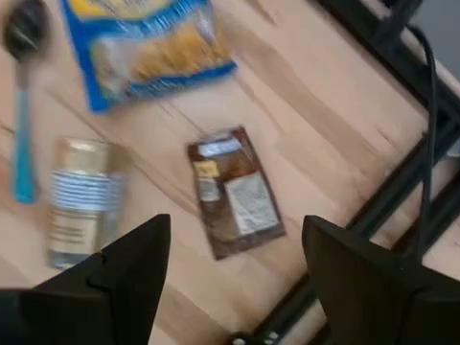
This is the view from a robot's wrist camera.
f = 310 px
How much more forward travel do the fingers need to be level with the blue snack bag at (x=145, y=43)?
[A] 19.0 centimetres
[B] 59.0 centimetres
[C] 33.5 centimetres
A
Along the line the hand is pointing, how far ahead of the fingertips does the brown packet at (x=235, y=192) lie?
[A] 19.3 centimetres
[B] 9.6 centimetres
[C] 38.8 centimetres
A
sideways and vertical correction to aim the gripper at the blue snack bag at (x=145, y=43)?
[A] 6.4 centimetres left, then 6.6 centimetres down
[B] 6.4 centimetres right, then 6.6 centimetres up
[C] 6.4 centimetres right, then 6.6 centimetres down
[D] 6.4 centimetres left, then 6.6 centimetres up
D
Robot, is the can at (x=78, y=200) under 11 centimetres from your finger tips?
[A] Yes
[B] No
B
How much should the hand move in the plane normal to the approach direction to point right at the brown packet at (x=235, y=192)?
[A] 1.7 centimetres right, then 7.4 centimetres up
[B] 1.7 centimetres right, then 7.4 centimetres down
B
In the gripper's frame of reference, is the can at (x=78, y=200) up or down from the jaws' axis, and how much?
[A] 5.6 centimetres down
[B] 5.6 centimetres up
A
